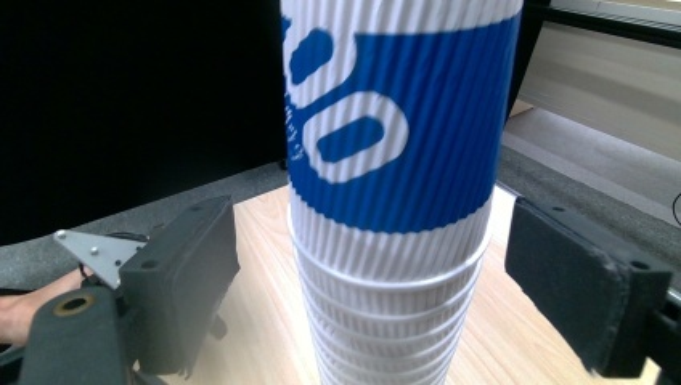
The depth of the spot at pixel (619, 23) exceeds that of the spot at pixel (260, 225) by 454 mm.
Depth comparison of the spot at pixel (537, 116) and the spot at pixel (164, 369): the farther is the spot at pixel (537, 116).
The image puts the spot at pixel (383, 113) at a depth of 81 mm.
Straight-line distance, the spot at pixel (503, 146) to the spot at pixel (260, 225): 1715 mm.
